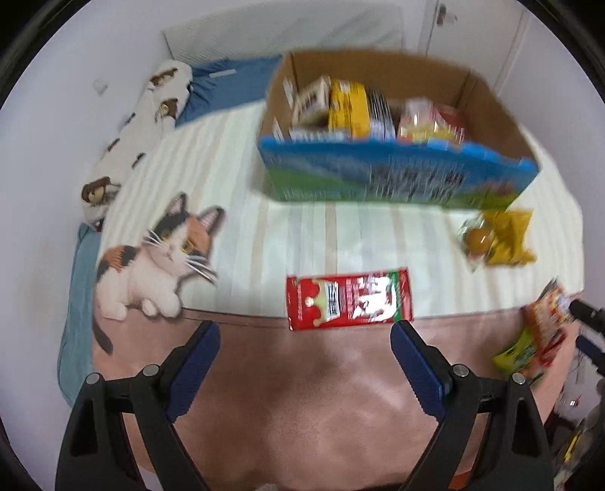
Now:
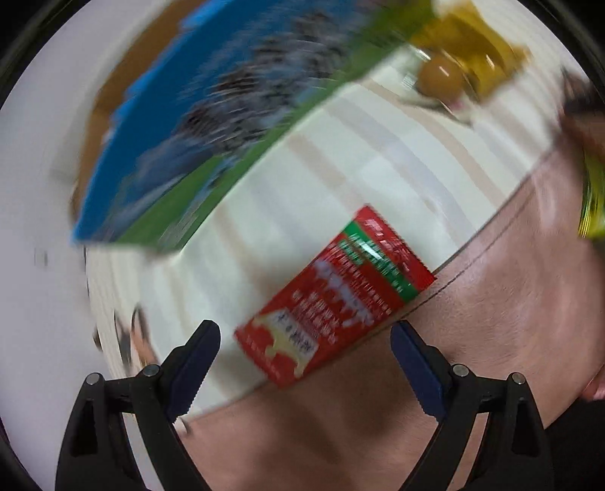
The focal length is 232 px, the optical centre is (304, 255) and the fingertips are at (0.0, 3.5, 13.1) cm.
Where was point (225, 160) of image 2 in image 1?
[361, 190]
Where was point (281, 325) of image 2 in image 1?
[329, 290]
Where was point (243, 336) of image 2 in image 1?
[298, 283]
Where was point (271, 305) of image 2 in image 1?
[331, 278]
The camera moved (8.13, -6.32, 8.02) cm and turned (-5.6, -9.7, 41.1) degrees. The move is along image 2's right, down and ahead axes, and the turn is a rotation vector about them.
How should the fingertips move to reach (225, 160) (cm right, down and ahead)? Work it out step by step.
In image 1: (361, 190)
Lens distortion: significant, but it mostly cancels in the depth
Without the rotation = (361, 190) rotated by (5.6, 9.7, -41.1) degrees = (333, 126)
Parallax in x = 333 - 225 = 108 px
Pixels from centre = 333 - 304 = 29 px
Depth = (focal length * move right - pixels from centre * move ahead) / parallax = (232 * 8.13 - 29 * 8.02) / 108 = (1886.16 - 232.58) / 108 = 1653.58 / 108 = 15.3 cm
Right of the camera ≈ -5.9 cm
Down from the camera ≈ -7.0 cm
From the fingertips = (right, down, depth) - fingertips = (-5.9, -7.0, 15.3) - (0.0, 3.5, 13.1) = (-5.9, -10.5, 2.2) cm
Between the fingers? no
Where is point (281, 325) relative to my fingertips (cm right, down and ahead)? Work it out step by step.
In image 1: (329, 290)
Lens distortion: small
Without the rotation = (329, 290) rotated by (5.6, 9.7, -41.1) degrees = (376, 230)
Parallax in x = 376 - 281 = 95 px
Pixels from centre = 376 - 304 = 72 px
Depth = (focal length * move right - pixels from centre * move ahead) / parallax = (232 * 8.13 - 72 * 8.02) / 95 = (1886.16 - 577.44) / 95 = 1308.72 / 95 = 13.8 cm
Right of the camera = (x - centre x) * depth / focal length = (281 - 304) * 13.8 / 232 = -1.4 cm
Down from the camera = (y - centre y) * depth / focal length = (325 - 255) * 13.8 / 232 = 4.2 cm
From the fingertips = (right, down, depth) - fingertips = (-1.4, 4.2, 13.8) - (0.0, 3.5, 13.1) = (-1.4, 0.7, 0.7) cm
Between the fingers? maybe
